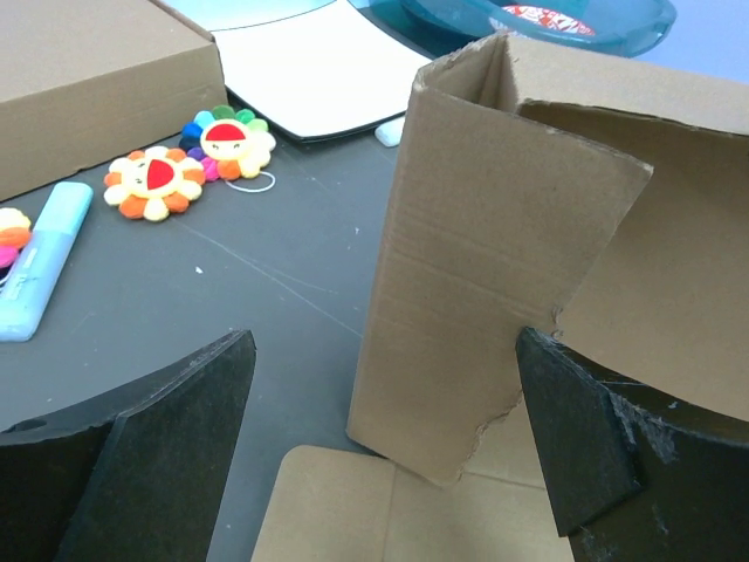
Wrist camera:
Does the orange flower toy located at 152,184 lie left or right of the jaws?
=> Relative to my fingers, the orange flower toy located at 152,184 is on my left.
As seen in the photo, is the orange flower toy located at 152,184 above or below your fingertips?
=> In the photo, the orange flower toy located at 152,184 is above the fingertips.
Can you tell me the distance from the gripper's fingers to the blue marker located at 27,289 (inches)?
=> Measured from the fingertips, the blue marker located at 27,289 is 9.0 inches away.
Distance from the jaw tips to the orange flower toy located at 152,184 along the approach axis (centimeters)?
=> The along-axis distance from the fingertips to the orange flower toy located at 152,184 works out to 17.2 centimeters.
